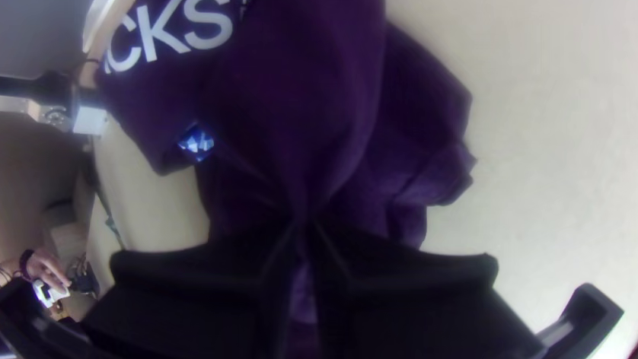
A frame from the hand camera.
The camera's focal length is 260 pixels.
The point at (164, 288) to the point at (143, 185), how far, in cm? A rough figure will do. I'd say 31 centimeters.
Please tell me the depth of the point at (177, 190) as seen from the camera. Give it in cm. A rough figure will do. Looks like 24 centimeters.
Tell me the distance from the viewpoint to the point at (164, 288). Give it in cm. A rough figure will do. It's about 4 centimeters away.
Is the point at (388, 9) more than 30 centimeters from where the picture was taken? No.
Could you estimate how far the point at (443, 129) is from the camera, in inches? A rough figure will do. Depth: 5 inches.
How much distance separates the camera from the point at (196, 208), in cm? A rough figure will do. Approximately 23 centimeters.
